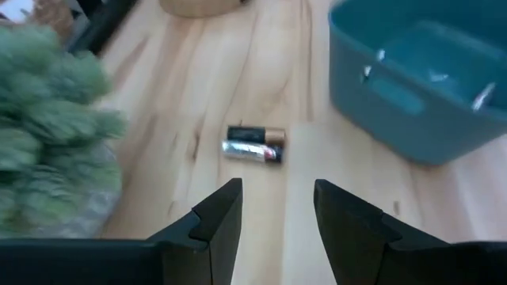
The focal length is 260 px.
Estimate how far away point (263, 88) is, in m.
0.256
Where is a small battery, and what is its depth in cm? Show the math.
Position in the image: (238, 150)
Edge pixels: (222, 147), (282, 156)
Span in the image = √((282 - 222)² + (156 - 147)²) = 61 px
Physical span ≈ 4.9 cm
Distance from the camera = focal length · physical span / span in the image = 260 · 4.9 / 61 = 20.9 cm
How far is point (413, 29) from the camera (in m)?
0.285
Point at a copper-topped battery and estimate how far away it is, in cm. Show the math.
Position in the image: (259, 134)
Edge pixels: (227, 131), (285, 137)
Span in the image = √((285 - 227)² + (137 - 131)²) = 58 px
Physical span ≈ 4.8 cm
Distance from the camera = focal length · physical span / span in the image = 260 · 4.8 / 58 = 21.5 cm
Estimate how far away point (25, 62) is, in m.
0.121
